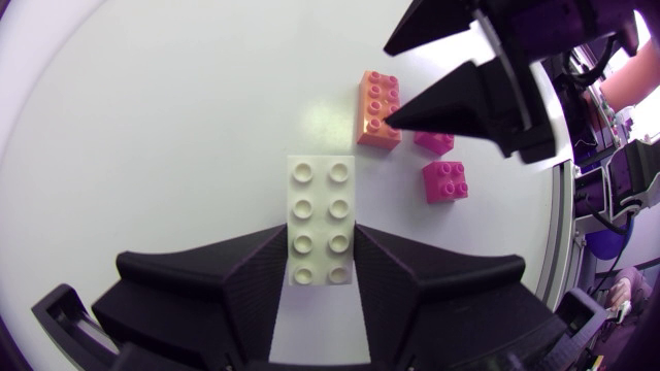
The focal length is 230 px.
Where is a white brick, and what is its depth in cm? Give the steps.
Location: (322, 218)
Opposite edges: (287, 220), (354, 220)
Size in pixels = 354 - 287 = 67 px
Actual size ≈ 3.2 cm
Distance = focal length · actual size / size in pixels = 230 · 3.2 / 67 = 11.0 cm
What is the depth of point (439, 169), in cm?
16.6
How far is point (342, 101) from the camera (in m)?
0.195
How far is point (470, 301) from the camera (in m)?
0.037
